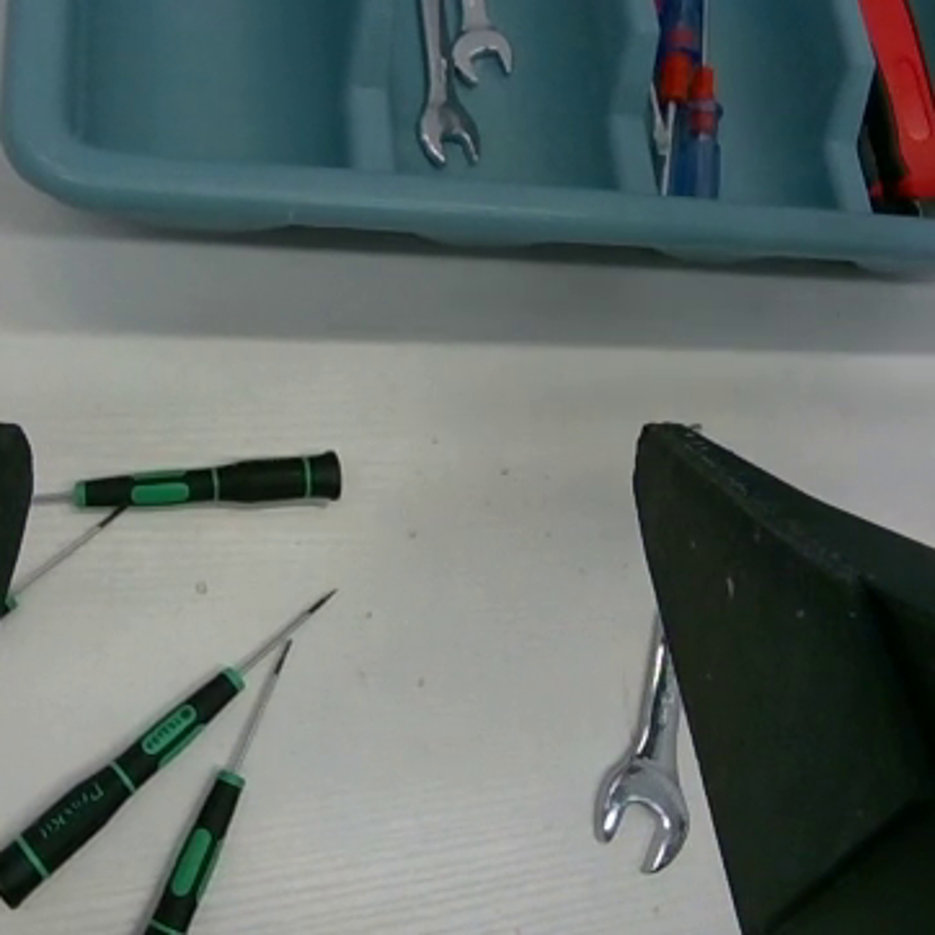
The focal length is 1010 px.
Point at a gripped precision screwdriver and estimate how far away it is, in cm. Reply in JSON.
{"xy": [306, 476], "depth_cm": 38.1}
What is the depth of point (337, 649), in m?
0.38
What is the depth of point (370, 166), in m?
0.39
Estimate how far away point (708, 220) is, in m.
0.38
